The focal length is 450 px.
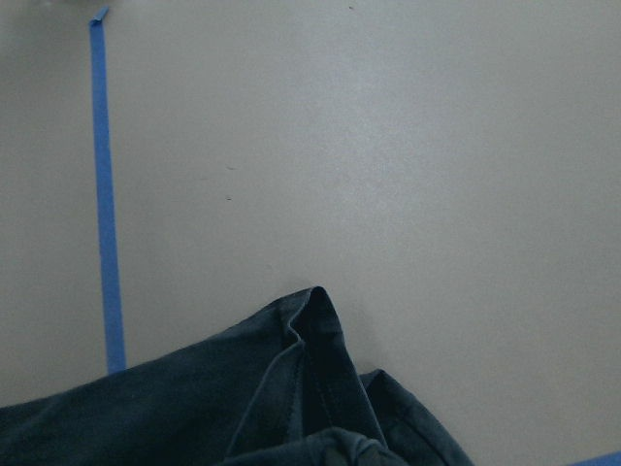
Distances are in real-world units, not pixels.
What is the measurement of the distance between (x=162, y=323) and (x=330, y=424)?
0.343ft

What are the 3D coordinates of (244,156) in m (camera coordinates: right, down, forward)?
(-0.043, -0.048, 0.286)

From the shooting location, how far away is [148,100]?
0.986 ft

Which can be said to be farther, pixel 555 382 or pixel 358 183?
pixel 358 183

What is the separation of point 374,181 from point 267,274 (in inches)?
3.50

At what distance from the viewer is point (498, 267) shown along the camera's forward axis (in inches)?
10.30

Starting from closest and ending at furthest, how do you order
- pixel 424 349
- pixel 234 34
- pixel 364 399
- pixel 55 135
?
pixel 364 399 → pixel 424 349 → pixel 55 135 → pixel 234 34

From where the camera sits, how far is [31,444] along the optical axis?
217 mm

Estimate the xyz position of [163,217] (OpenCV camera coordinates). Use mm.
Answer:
(-89, -8, 269)

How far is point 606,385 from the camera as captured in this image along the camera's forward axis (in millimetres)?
238

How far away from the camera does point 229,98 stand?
303mm

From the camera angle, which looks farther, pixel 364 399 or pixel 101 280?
pixel 101 280

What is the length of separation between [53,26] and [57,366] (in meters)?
0.241

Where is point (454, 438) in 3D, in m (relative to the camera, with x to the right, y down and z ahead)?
(0.073, 0.105, 0.228)

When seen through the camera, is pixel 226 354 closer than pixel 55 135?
Yes

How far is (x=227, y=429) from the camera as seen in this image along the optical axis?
0.725ft

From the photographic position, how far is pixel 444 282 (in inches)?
10.14

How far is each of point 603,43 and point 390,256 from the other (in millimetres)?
235

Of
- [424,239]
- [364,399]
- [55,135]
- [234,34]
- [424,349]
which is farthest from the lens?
[234,34]

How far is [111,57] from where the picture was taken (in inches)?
12.33

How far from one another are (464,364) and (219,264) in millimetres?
146

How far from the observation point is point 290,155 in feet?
0.941

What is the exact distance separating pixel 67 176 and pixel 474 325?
0.259 metres
